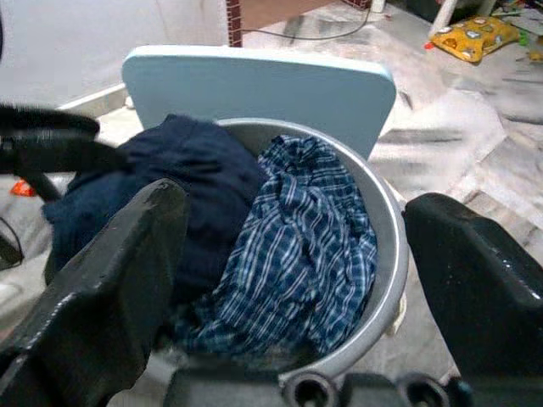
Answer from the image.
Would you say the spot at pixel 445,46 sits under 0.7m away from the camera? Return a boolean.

false

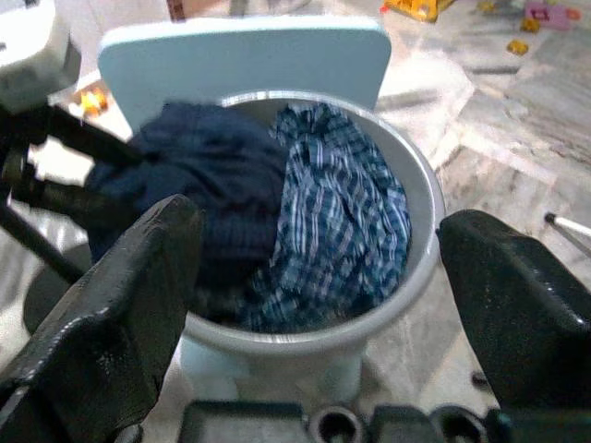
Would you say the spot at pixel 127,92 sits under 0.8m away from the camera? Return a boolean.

true

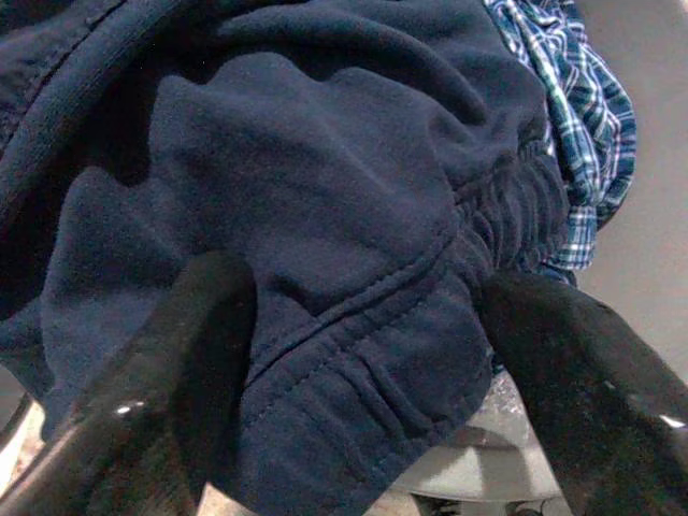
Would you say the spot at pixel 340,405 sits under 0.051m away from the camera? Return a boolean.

false

